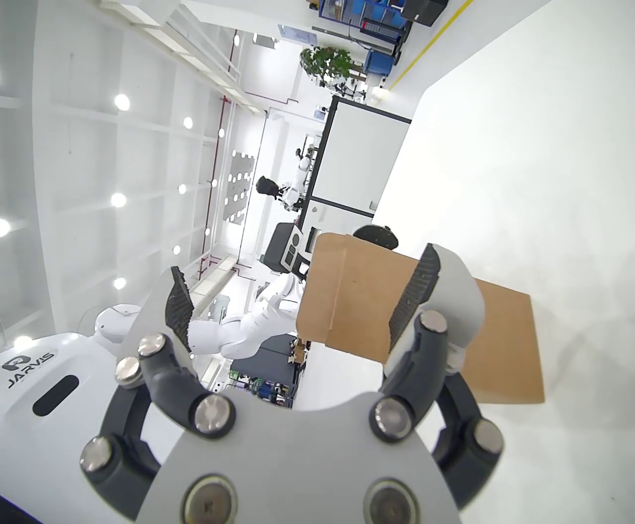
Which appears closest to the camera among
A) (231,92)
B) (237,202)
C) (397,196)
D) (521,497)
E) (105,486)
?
(105,486)

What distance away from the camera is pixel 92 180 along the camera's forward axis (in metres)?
3.580

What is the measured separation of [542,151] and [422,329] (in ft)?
0.826

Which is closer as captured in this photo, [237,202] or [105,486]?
[105,486]

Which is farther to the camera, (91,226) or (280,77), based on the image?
(280,77)

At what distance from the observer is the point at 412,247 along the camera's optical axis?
16.31 inches

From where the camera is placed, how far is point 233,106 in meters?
6.379

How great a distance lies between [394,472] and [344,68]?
216.54 inches

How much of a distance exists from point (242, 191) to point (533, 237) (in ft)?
23.719

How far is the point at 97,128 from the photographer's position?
3413 mm

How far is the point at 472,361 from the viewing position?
0.154 m

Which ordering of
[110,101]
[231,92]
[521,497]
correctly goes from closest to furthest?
[521,497], [110,101], [231,92]

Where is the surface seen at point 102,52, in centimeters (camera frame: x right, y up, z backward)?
(-286.4, 287.9, -306.0)

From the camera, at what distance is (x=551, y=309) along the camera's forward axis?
0.157m

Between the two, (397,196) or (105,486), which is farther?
(397,196)

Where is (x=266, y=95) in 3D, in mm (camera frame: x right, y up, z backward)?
(-1055, 4233, -6161)

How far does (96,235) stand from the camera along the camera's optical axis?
154.14 inches

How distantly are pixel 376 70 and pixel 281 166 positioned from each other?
3.494 m

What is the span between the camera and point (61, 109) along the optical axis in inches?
111.04

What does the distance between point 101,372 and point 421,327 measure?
20.55 inches

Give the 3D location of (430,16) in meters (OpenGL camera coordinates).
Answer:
(1.383, 2.641, -2.376)

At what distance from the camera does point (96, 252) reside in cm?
399.5

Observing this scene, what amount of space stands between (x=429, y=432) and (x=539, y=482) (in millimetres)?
121
